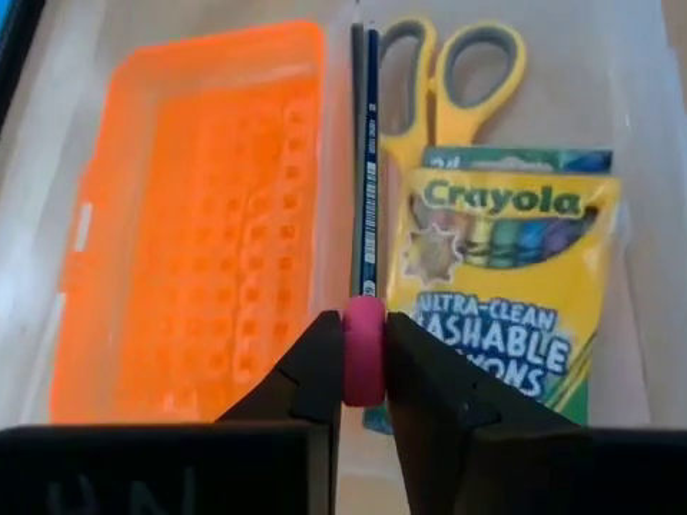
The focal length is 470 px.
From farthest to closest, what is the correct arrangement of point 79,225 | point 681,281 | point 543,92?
point 79,225 > point 543,92 > point 681,281

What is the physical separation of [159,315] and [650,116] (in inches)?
10.16

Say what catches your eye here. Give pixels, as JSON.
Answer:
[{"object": "pencil", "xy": [361, 188]}]

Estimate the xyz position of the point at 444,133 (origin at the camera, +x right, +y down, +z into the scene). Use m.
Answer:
(0.045, -0.055, 0.209)

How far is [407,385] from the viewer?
85 millimetres

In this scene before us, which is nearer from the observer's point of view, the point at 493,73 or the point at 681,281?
the point at 681,281

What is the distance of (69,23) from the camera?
1.328 ft

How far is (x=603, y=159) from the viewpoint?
17.9 centimetres

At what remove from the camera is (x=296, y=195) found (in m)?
0.247

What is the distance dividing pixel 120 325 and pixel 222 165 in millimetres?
111

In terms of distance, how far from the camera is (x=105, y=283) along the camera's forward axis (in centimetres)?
25.7

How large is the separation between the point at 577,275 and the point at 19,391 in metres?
0.345

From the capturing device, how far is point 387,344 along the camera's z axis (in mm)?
100

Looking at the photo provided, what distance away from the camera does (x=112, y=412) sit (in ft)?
0.814

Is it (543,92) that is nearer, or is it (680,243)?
(680,243)

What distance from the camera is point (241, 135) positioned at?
0.275m

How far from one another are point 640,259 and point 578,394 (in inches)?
2.69

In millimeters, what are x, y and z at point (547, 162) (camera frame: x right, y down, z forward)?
(79, -37, 185)
